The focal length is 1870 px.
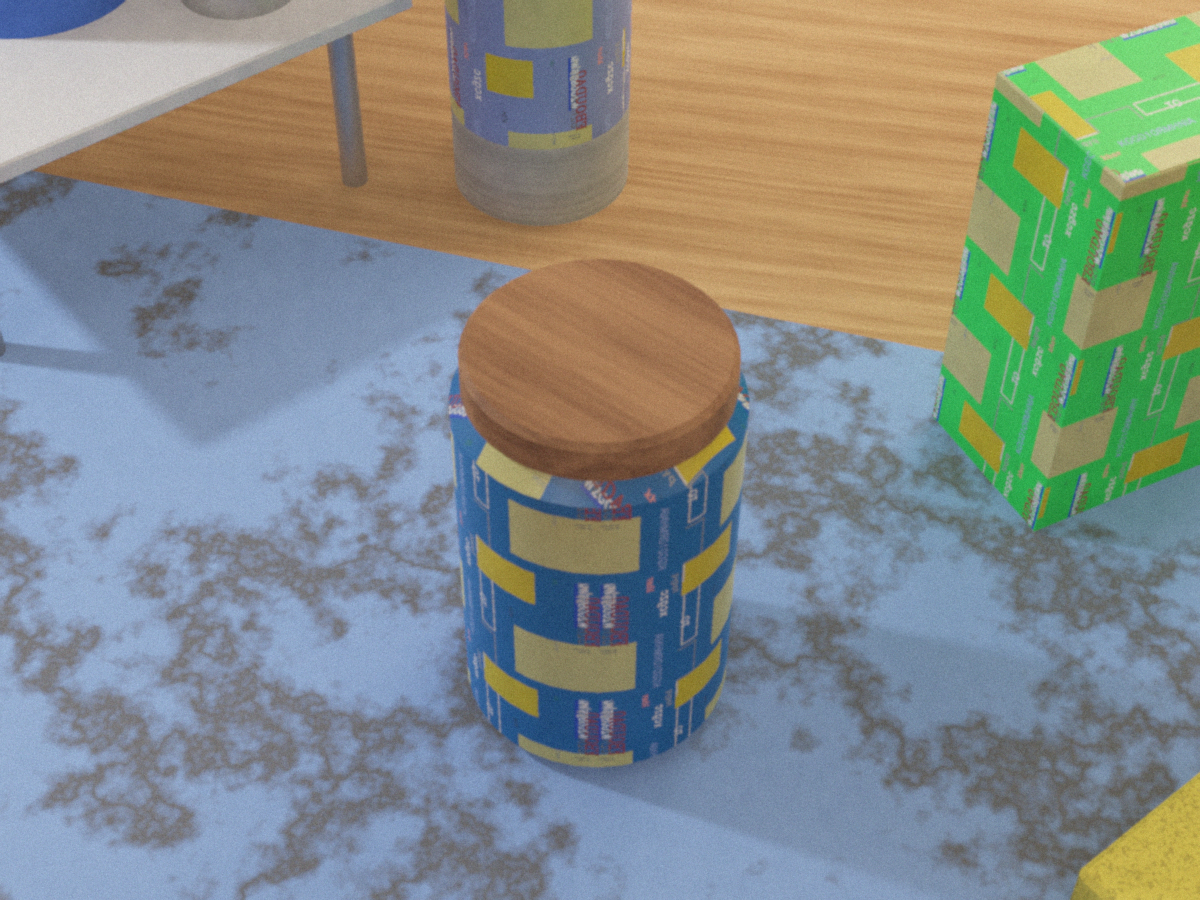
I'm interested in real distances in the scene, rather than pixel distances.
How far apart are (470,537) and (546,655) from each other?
0.141 ft

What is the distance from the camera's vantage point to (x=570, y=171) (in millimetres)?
777

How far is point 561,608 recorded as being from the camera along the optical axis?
0.54 m

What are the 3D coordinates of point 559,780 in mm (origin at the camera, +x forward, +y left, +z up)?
(599, 13, -106)

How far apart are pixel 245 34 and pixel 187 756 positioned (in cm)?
28.5

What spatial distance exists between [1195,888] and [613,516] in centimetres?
20.2

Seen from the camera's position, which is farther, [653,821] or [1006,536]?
[1006,536]

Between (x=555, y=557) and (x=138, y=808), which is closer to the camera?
(x=555, y=557)

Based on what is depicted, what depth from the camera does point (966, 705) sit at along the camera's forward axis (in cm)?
62.1

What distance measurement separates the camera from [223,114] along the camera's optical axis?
0.85 metres

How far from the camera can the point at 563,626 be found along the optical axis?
21.50 inches

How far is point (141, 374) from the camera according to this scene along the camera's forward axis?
28.69 inches

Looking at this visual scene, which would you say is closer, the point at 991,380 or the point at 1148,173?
the point at 1148,173

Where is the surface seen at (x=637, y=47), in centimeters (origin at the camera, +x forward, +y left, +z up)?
(88.8, -1.8, 19.1)

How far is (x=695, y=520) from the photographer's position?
525 millimetres

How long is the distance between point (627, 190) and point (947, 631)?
26.6cm

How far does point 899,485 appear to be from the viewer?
690 mm
